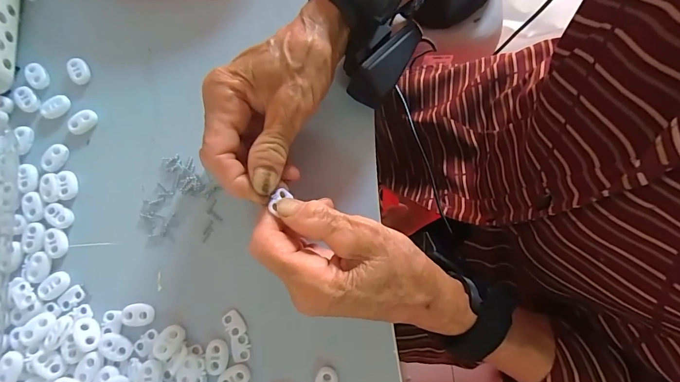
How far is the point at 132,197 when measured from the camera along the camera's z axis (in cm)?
27.4

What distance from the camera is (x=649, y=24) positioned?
0.18m

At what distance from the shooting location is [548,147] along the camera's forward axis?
0.870 ft

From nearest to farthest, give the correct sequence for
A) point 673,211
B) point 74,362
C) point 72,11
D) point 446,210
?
point 673,211 < point 74,362 < point 72,11 < point 446,210

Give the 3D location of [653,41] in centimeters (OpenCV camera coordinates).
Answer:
(15.8, -7.5, 18.3)

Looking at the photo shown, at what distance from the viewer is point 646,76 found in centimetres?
18.7

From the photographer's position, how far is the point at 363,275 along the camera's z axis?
0.20 metres

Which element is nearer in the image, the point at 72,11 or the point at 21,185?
the point at 21,185

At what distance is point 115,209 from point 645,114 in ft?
1.12

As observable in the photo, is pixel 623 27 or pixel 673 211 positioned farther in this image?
pixel 623 27

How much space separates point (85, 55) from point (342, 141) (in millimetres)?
219

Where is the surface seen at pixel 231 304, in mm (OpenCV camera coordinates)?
(-77, 80, 256)

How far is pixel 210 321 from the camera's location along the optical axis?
25.2 cm

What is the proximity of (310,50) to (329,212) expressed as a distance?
0.10 meters

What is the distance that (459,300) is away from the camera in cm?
21.7

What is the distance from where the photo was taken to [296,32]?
221 millimetres

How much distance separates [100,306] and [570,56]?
0.36 metres

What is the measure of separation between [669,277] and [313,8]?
0.24 metres

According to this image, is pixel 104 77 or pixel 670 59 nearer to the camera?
pixel 670 59

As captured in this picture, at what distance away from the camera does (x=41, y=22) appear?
0.979 ft

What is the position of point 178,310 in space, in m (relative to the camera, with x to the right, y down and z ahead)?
(-0.114, 0.084, 0.255)

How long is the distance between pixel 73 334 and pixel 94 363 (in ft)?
0.08

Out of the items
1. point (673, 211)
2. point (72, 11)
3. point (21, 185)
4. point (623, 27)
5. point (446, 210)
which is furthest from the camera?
point (446, 210)
